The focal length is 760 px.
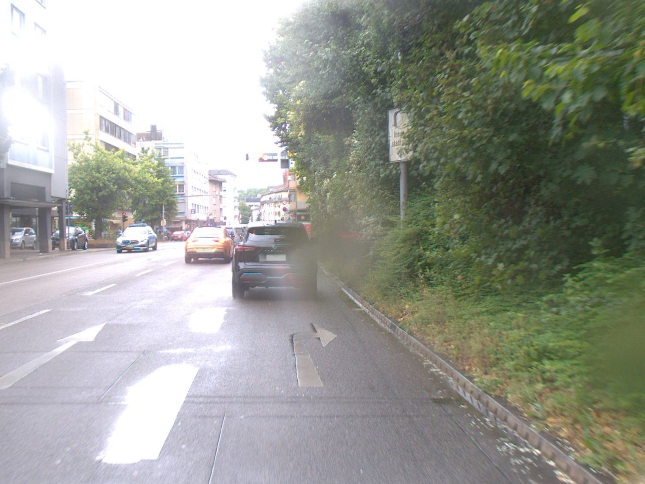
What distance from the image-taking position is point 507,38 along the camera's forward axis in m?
6.61

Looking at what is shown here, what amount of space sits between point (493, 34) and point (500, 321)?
118 inches

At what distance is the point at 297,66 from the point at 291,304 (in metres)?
5.29

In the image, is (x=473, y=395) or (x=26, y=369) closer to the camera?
(x=473, y=395)

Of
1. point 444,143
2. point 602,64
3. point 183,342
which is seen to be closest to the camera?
point 602,64

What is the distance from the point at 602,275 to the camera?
21.8 ft

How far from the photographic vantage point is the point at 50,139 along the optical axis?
45429mm

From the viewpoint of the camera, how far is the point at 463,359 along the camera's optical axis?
26.3 ft

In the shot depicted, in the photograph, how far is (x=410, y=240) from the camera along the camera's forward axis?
12362 millimetres

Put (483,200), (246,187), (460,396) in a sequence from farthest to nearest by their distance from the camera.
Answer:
(246,187) > (483,200) > (460,396)

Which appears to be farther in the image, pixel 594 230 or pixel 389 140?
pixel 389 140

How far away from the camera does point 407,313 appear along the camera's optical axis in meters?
11.7

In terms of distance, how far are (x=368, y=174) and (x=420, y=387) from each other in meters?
7.18

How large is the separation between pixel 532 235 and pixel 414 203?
5101 mm

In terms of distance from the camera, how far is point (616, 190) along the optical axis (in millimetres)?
7667

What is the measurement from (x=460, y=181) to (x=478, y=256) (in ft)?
2.87

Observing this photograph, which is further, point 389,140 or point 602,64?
point 389,140

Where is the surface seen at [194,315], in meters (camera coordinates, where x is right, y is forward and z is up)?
(-2.22, 13.07, -1.21)

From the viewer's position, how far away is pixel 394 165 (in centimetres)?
1312

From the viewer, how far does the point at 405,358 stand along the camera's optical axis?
898cm

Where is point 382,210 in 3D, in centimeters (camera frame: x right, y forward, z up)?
(116, 1459, 58)

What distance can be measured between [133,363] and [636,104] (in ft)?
20.2

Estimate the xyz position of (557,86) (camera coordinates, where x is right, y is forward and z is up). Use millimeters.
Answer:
(1591, 5160, 1006)
